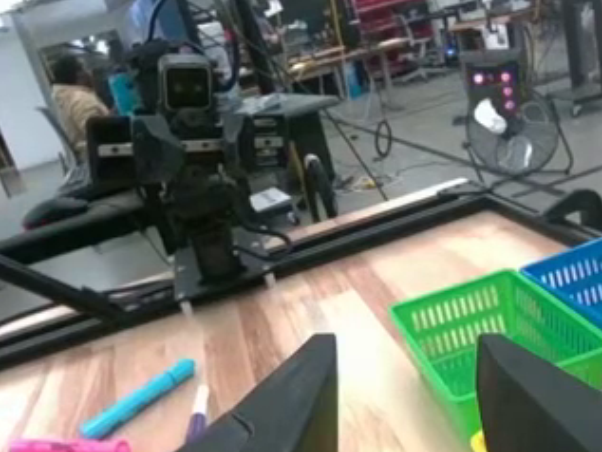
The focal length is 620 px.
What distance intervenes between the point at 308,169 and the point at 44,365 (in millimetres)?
1069

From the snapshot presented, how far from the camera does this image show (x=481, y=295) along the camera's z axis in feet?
1.655

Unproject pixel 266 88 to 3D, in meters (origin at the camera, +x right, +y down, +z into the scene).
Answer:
(-0.089, -0.374, 1.707)

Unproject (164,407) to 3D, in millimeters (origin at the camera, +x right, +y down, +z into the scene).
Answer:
(-123, 165, 566)

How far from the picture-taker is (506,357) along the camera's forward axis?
0.091m

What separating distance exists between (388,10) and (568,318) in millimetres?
4688

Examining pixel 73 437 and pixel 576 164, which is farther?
pixel 576 164

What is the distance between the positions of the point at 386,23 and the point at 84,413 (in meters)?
4.602

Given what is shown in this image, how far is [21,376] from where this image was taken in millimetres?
725

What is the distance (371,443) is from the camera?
1.427 feet

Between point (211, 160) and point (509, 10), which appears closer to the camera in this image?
point (211, 160)

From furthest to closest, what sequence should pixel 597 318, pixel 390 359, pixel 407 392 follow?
pixel 390 359, pixel 407 392, pixel 597 318

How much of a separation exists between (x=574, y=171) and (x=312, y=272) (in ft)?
9.768

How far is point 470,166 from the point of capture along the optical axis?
12.443ft

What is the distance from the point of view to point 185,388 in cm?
58.9

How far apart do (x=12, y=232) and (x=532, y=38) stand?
162.22 inches

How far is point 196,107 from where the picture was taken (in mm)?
609

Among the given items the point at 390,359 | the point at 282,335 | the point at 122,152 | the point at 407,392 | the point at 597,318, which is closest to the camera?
the point at 597,318

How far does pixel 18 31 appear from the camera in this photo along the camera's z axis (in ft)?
14.610

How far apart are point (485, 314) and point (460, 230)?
28.7 cm

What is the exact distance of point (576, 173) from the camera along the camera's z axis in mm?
3318

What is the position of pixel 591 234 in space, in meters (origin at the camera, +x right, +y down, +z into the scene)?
(0.311, 0.009, 0.637)
